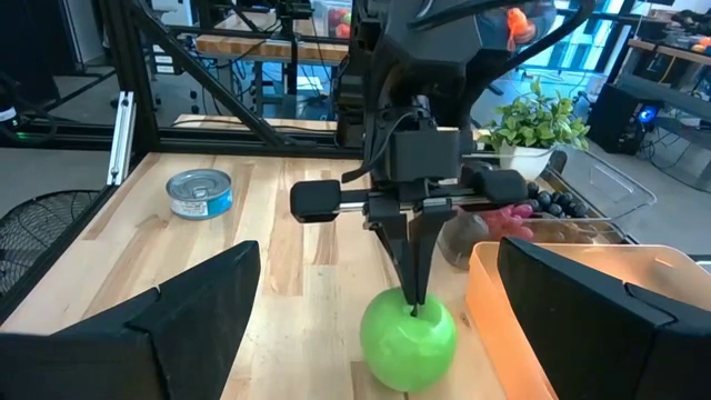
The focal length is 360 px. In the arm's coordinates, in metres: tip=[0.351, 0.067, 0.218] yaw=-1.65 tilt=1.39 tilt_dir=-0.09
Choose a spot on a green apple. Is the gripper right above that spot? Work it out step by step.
Green apple: pixel (408, 338)
Going straight down, the gripper lands: below the picture
Gap right in the picture ≈ 0.039 m
Gap up in the picture ≈ 0.103 m
Picture right, in the arm's axes = (cos(yaw), sin(yaw)) = (cos(-1.65), sin(-1.65)) = (-0.079, -0.997)
Picture up, in the arm's axes = (-sin(yaw), cos(yaw)) = (0.997, -0.079)
Move = gap right × picture right + gap up × picture up = 0.039 × (-0.079, -0.997) + 0.103 × (0.997, -0.079) = (0.100, -0.047) m
Target = tip + move = (0.351, 0.067) + (0.100, -0.047) = (0.451, 0.020) m
Length of the move = √(0.100² + (-0.047)²) = 0.110 m
Lined up (within 0.02 m)? 0.110 ≥ 0.02, so no
